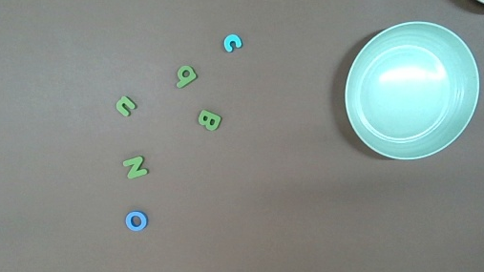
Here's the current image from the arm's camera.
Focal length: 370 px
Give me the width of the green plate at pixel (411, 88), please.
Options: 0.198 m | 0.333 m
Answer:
0.198 m
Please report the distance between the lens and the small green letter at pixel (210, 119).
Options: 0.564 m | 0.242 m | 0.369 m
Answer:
0.564 m
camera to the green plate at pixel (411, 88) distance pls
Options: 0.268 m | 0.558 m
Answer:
0.558 m
